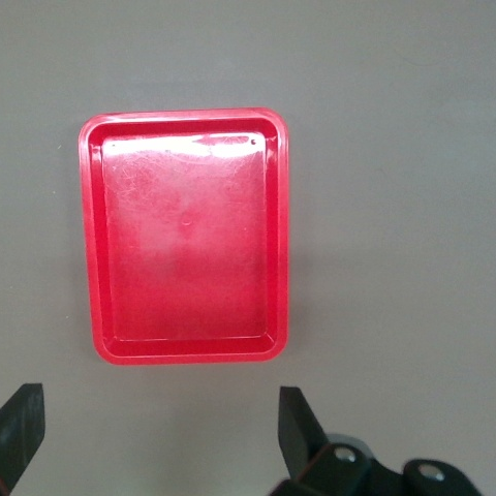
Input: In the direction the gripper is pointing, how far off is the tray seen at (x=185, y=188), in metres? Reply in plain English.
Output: The gripper's remaining advance to be level with the tray seen at (x=185, y=188) is 0.387 metres.
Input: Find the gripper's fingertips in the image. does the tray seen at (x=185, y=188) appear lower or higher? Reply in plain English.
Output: The tray seen at (x=185, y=188) is higher in the image.
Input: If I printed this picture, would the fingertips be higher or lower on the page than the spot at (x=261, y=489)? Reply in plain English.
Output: The fingertips are higher in the picture.
